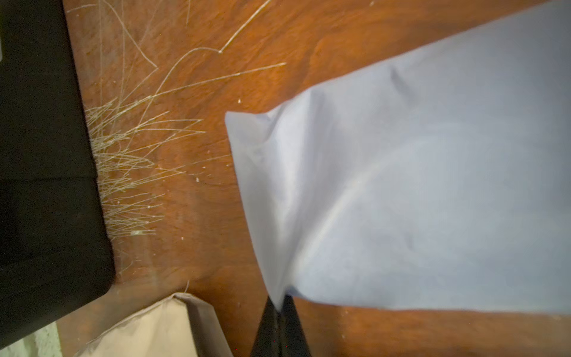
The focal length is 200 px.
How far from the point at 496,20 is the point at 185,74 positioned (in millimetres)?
155

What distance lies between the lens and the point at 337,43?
94 millimetres

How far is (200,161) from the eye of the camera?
13.5 centimetres

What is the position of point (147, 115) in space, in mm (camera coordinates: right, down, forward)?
(-103, -49, 153)

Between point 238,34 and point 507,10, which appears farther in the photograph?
point 238,34

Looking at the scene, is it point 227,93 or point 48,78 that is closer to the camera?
point 227,93

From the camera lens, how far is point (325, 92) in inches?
3.74

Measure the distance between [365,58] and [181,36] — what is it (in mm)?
120

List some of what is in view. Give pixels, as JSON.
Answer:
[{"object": "lilac sleeve", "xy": [402, 185]}]

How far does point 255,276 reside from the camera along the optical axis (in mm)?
125

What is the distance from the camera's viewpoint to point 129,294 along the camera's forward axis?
18.6 centimetres

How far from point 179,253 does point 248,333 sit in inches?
2.87

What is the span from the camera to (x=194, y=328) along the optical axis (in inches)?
4.78

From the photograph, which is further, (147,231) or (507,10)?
(147,231)

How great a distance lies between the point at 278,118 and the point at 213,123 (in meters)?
0.047

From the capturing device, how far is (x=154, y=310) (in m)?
0.143

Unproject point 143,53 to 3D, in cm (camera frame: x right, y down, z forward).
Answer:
(-10.3, -9.1, 15.0)

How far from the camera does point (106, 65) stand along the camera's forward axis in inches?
6.68
